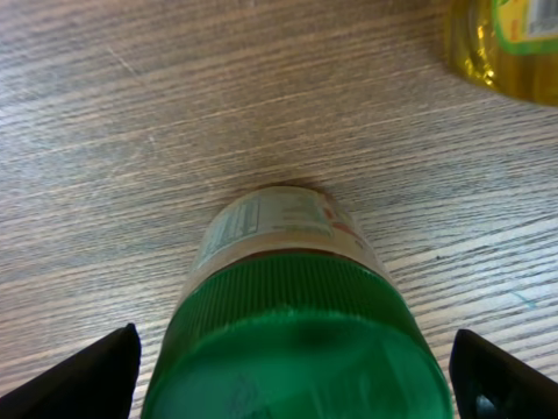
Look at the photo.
[request] Compute the depth of the point at (45,317) in camera coordinates. (Unit: mm)
[reply] 162 mm
[request] Compute the depth of the point at (356,98) in camera coordinates. (Unit: mm)
[reply] 135 mm
[request] Compute the depth of the point at (551,72) in camera coordinates. (Unit: mm)
[reply] 90 mm
[request] Compute the depth of the point at (51,177) in camera coordinates. (Unit: mm)
[reply] 143 mm
